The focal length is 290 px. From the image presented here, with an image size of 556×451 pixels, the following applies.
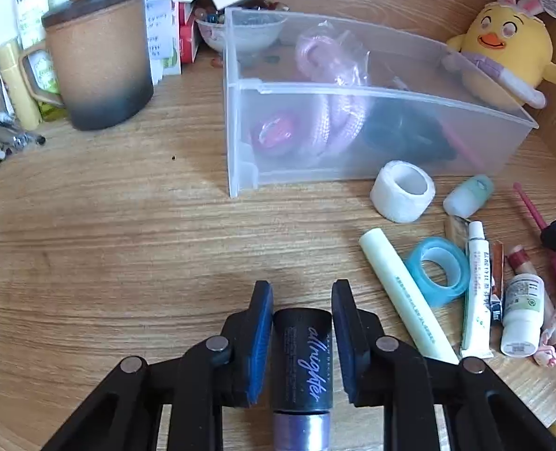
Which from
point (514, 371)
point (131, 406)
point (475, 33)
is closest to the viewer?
point (131, 406)

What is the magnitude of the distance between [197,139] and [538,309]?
264mm

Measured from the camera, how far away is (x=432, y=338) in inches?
4.69

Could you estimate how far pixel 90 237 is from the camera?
0.15m

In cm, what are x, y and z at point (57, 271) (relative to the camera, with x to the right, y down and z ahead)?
(-13.4, 2.8, 13.5)

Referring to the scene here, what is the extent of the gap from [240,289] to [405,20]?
1.463 feet

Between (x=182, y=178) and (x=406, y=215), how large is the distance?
14.9 cm

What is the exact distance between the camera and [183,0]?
204 mm

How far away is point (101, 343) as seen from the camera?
11.8 centimetres

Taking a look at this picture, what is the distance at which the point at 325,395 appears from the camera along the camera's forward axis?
0.303 feet

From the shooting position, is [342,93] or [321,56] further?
[321,56]

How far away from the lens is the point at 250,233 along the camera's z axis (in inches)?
6.49

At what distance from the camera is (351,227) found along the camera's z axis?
0.17 meters

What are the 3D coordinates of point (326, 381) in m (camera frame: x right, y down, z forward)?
(0.017, 0.059, 0.095)

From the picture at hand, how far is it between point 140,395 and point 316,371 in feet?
0.20

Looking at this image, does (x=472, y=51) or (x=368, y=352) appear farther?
(x=472, y=51)

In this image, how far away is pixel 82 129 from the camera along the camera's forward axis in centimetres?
20.3

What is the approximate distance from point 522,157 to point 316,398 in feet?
1.23

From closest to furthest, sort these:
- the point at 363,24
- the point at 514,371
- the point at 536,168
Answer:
the point at 514,371 → the point at 363,24 → the point at 536,168

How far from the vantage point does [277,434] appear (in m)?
0.09

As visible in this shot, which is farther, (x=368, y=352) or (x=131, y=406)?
(x=368, y=352)

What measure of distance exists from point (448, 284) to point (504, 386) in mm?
111

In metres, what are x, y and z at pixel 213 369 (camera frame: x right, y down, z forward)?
(-0.018, 0.039, 0.070)
